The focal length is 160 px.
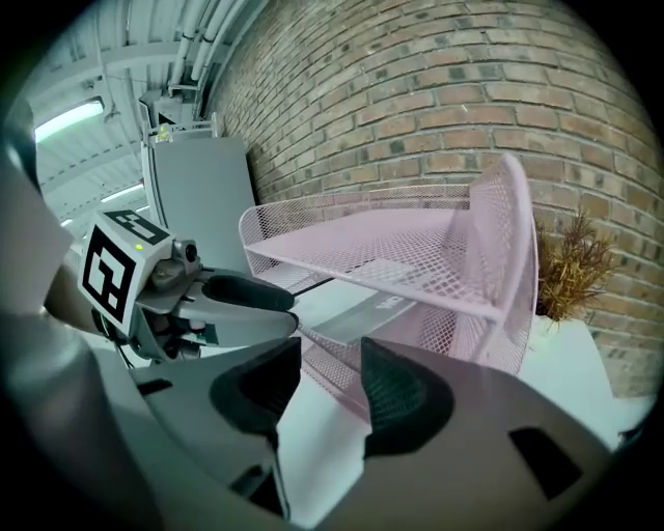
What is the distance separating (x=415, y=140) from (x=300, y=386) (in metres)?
0.597

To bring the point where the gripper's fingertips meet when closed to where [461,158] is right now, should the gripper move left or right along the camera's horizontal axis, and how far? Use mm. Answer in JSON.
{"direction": "right", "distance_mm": 311}

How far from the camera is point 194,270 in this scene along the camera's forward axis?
123 mm

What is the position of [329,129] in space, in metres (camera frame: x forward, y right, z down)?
(0.443, -0.003, -0.454)

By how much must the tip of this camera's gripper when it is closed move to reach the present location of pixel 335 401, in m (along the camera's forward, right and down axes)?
(0.091, 0.015, 0.168)

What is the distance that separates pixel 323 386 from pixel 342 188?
1.803 feet

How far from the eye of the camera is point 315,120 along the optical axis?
1.501 ft

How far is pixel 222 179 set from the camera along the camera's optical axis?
0.670 metres

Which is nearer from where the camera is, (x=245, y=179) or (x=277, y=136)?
(x=277, y=136)

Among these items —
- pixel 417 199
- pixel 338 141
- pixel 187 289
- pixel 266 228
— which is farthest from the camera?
pixel 338 141

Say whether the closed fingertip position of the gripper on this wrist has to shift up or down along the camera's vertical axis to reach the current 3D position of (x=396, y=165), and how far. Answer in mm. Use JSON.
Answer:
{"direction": "up", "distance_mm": 315}

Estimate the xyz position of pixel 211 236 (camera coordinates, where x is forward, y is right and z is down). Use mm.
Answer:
(682, -607, -125)

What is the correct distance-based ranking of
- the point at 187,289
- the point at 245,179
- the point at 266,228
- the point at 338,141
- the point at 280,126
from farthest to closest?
the point at 245,179, the point at 280,126, the point at 338,141, the point at 266,228, the point at 187,289

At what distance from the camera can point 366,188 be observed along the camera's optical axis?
17.93 inches

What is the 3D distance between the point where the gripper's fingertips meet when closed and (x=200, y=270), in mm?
140

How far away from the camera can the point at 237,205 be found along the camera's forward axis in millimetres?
757

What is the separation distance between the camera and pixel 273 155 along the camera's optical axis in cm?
67.3

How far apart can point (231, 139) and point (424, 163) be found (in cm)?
94.2

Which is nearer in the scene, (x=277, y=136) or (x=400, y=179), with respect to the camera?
(x=400, y=179)

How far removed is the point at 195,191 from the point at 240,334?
0.853m

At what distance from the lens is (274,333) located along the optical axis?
0.120 m

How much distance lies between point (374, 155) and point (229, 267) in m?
0.852

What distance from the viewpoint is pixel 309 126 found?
1.585 feet

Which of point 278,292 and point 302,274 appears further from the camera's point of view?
point 302,274

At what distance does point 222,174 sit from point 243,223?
0.784 meters

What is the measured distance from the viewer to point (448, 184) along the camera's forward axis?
30.4 centimetres

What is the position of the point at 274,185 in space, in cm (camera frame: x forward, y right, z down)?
(75.5, -29.5, -40.4)
